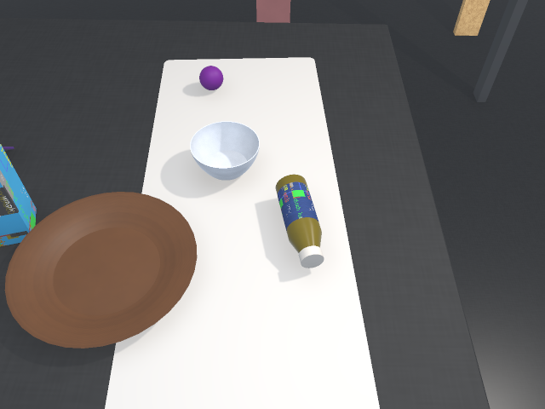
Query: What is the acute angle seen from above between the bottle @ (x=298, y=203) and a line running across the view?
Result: 80°.
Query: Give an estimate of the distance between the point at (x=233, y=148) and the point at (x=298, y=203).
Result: 17.9 cm.
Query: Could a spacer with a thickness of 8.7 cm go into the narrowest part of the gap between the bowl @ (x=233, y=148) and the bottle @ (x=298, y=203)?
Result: No.
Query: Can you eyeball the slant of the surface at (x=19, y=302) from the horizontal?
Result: 23°.
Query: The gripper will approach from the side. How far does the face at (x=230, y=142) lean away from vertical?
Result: 31°.
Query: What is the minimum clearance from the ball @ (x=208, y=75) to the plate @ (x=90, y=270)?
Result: 26.8 cm.
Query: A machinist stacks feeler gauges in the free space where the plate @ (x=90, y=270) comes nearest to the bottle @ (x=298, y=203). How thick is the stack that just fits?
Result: 11.9 cm.
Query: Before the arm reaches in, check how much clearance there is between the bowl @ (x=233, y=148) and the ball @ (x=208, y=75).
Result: 13.4 cm.
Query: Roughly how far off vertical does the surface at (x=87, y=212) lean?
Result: 67°.
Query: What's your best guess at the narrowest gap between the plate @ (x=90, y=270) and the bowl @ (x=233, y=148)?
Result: 7.3 cm.
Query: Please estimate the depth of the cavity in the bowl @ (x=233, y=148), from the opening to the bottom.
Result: 4.3 cm.
